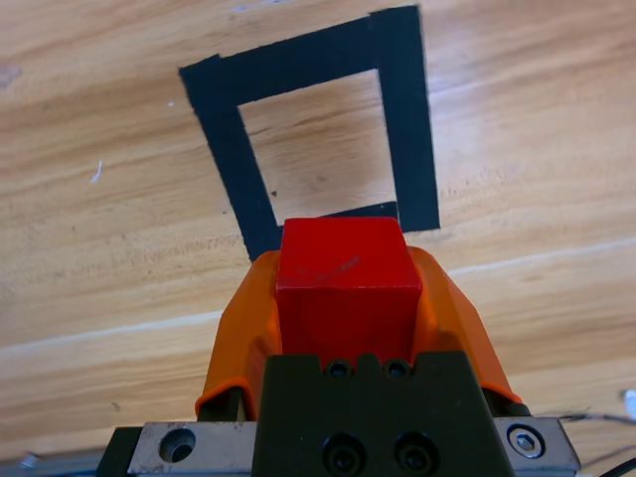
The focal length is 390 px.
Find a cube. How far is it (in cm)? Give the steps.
Location: (347, 283)
Endpoints: (276, 291), (421, 291)
Size in pixels = 421 − 276 = 145 px
True size ≈ 3.9 cm
Distance = focal length × true size / size in pixels = 390 × 3.9 / 145 = 10.5 cm
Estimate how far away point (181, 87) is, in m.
0.170
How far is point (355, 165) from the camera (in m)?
0.186
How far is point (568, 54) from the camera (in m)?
0.158
